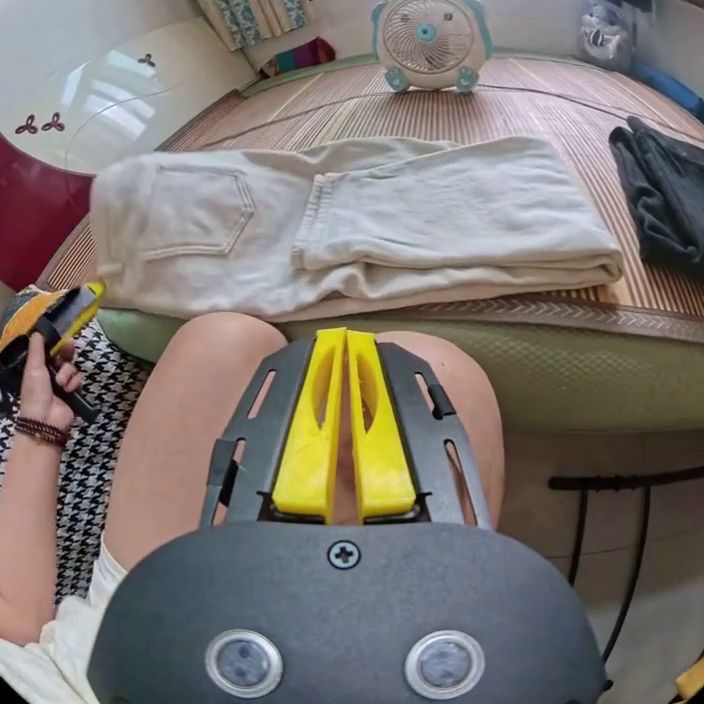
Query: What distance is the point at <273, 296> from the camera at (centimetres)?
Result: 36.2 cm
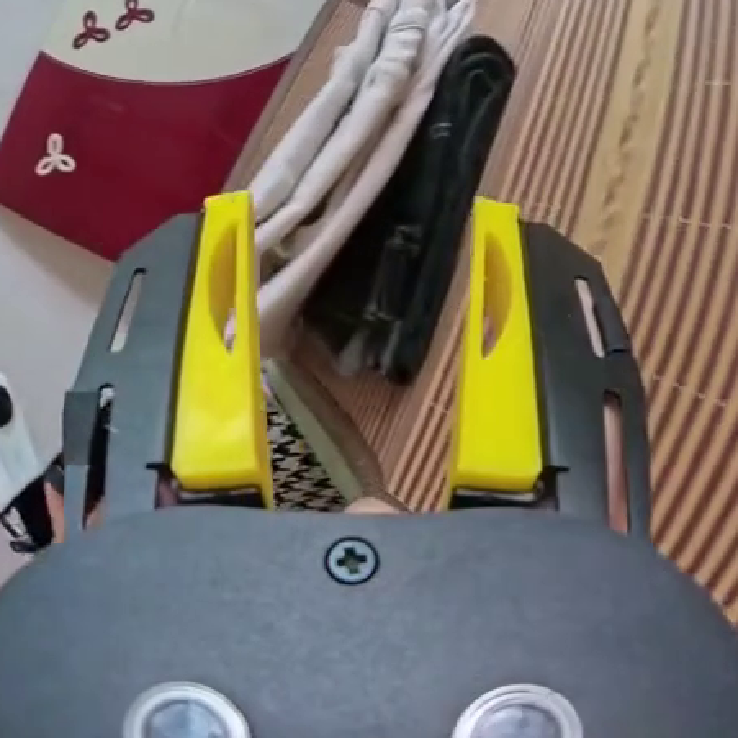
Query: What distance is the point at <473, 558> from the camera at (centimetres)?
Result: 5.5 cm
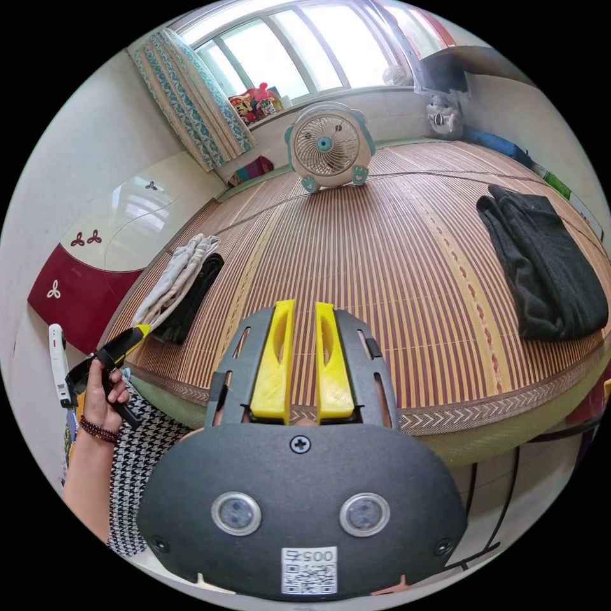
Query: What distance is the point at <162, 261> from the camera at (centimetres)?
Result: 94.0 cm
